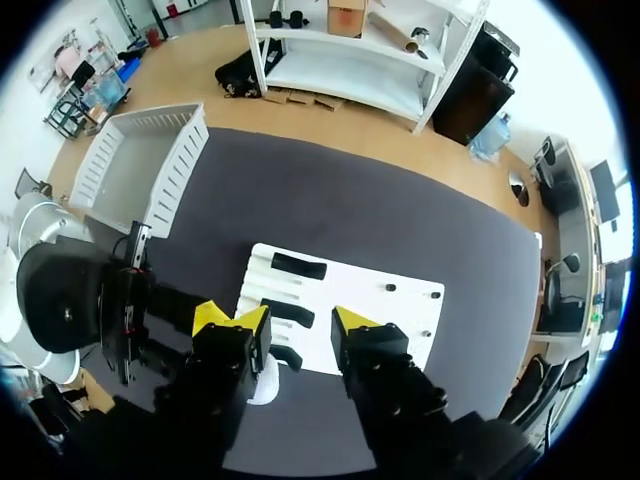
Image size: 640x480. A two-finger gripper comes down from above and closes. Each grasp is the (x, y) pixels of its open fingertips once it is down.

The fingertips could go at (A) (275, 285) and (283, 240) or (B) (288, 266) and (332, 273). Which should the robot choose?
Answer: A

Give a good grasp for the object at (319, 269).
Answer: [[294, 283], [302, 252]]

